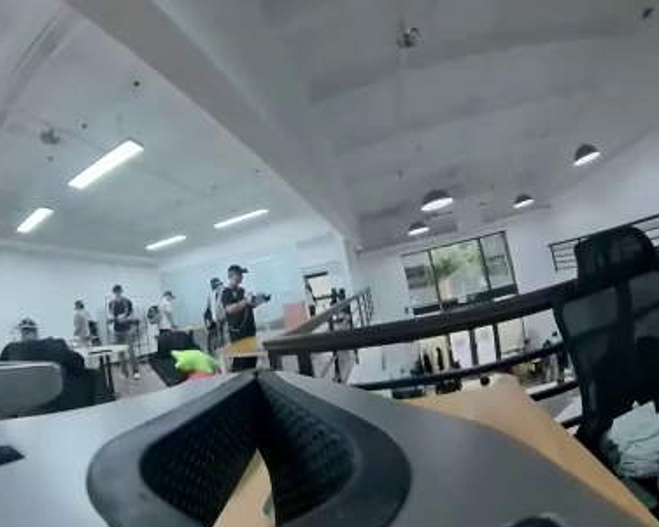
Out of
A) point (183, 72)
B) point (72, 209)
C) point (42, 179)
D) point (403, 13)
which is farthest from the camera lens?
point (72, 209)

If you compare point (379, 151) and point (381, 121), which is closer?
point (381, 121)

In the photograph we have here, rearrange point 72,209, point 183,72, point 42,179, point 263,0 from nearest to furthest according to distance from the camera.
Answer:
point 183,72, point 263,0, point 42,179, point 72,209

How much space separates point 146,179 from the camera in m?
3.760

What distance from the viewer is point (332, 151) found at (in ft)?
14.306

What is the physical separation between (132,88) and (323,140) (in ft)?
9.216

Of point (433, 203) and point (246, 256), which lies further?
point (246, 256)

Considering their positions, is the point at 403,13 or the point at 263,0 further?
the point at 403,13

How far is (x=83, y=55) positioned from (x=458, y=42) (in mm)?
4107

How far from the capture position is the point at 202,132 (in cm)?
317.3

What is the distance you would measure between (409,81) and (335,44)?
4.143 ft

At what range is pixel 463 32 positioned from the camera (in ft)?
7.912

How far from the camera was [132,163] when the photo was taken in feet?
10.528

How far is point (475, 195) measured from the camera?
6442 mm

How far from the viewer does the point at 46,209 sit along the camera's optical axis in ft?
7.547

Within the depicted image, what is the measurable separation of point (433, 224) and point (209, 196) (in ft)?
18.184

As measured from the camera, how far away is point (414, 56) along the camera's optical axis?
2709 millimetres

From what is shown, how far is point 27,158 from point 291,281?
5.218 m

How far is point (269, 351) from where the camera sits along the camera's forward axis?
112.9 centimetres

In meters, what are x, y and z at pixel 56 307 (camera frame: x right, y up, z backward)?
(-5.241, -1.022, -3.501)

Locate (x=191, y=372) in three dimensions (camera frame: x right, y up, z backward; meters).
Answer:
(-0.947, -0.805, -1.671)

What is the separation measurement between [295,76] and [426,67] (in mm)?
1718

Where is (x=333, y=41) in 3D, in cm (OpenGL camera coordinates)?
(16.1, 229.1, -226.8)
